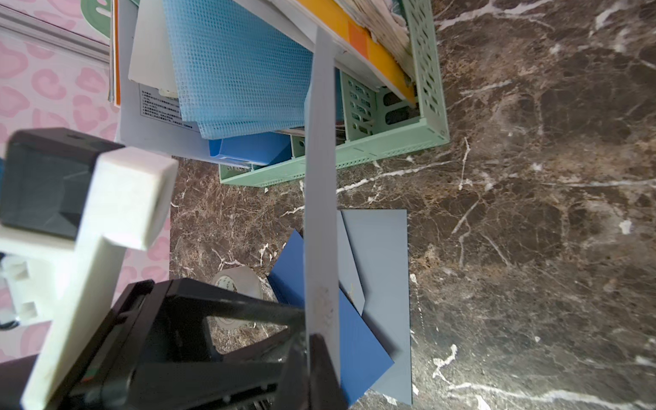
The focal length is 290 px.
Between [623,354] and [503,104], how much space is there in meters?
0.23

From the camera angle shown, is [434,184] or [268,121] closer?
[268,121]

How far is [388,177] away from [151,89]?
298 mm

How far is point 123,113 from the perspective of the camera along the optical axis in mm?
266

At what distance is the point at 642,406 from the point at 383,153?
300 mm

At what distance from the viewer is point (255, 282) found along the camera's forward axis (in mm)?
520

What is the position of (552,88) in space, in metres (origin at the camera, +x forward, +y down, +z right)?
(0.289, -0.106, 0.215)

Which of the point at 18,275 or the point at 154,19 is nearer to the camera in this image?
the point at 18,275

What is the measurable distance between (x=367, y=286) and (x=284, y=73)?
0.27 m

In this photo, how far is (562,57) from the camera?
0.932ft

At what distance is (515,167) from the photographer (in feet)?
1.00

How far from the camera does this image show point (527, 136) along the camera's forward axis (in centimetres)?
30.0

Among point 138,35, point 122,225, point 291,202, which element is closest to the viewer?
point 122,225

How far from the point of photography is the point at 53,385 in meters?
0.09

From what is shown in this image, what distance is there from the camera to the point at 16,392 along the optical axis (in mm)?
100

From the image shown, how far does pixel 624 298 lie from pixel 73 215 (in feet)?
1.27

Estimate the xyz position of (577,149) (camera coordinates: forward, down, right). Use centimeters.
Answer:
(27.9, -4.8, 22.7)

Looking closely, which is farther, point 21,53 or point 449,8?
point 21,53

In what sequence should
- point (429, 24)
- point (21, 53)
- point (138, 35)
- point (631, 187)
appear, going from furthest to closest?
point (21, 53)
point (429, 24)
point (631, 187)
point (138, 35)

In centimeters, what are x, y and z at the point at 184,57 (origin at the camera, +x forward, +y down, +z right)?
(21.0, -10.8, -11.3)

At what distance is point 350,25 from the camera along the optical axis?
21.8cm

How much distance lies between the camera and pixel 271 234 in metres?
0.51

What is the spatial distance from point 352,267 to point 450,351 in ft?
0.46
